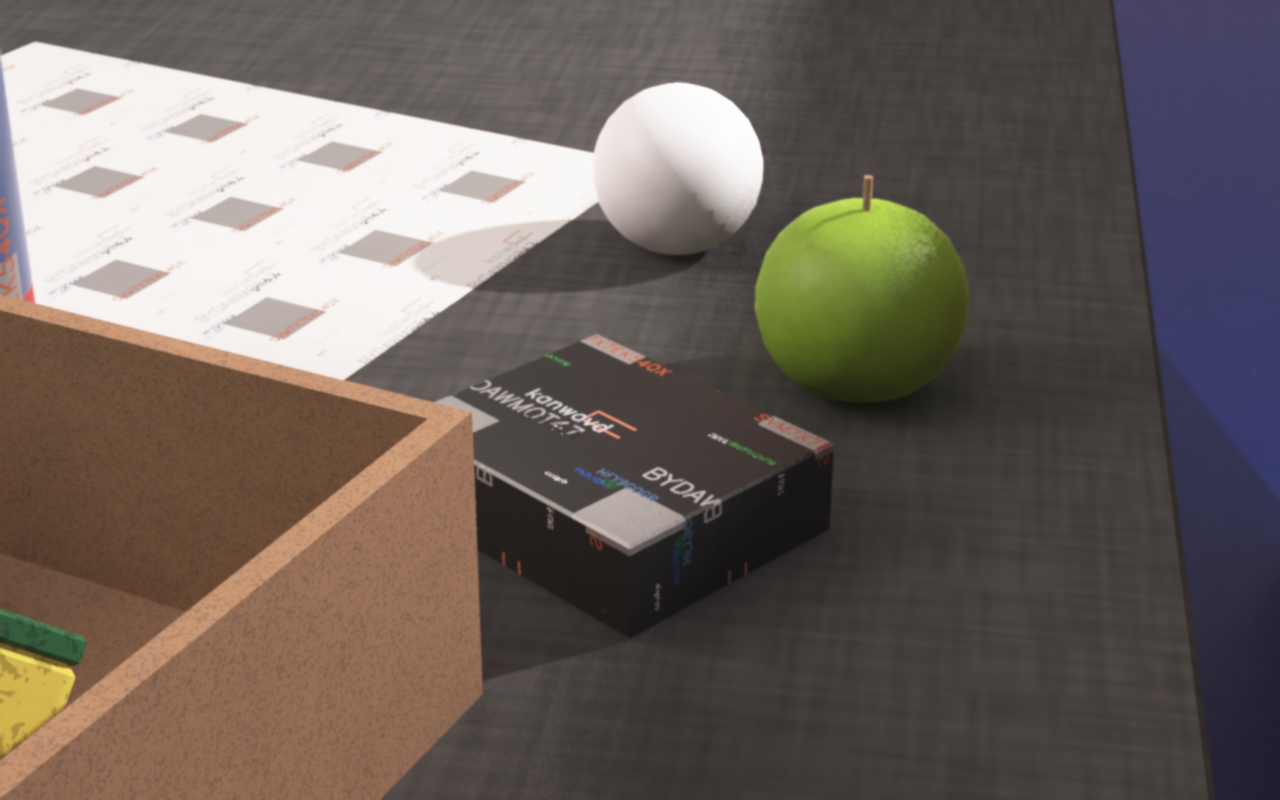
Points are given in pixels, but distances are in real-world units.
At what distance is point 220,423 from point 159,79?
420 millimetres

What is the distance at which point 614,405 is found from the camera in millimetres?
578

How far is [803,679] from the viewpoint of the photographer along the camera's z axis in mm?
513

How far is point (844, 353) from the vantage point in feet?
1.992

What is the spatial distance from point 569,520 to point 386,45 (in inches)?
17.49

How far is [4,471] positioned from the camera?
542 mm

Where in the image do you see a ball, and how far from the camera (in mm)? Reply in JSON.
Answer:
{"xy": [677, 169], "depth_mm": 695}

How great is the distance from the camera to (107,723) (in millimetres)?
376

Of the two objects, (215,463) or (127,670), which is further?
(215,463)

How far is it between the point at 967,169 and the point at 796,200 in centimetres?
7.2

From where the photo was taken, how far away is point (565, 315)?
2.261 feet

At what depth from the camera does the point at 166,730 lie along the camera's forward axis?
1.289 feet

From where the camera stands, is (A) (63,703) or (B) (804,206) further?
(B) (804,206)

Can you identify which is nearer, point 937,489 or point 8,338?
point 8,338

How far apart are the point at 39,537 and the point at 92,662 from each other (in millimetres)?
48

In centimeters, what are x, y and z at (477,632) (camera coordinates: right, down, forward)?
(-3.7, 5.4, 49.8)

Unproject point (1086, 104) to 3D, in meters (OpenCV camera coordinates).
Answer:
(0.178, -0.118, 0.862)

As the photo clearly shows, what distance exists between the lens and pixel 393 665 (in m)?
0.465
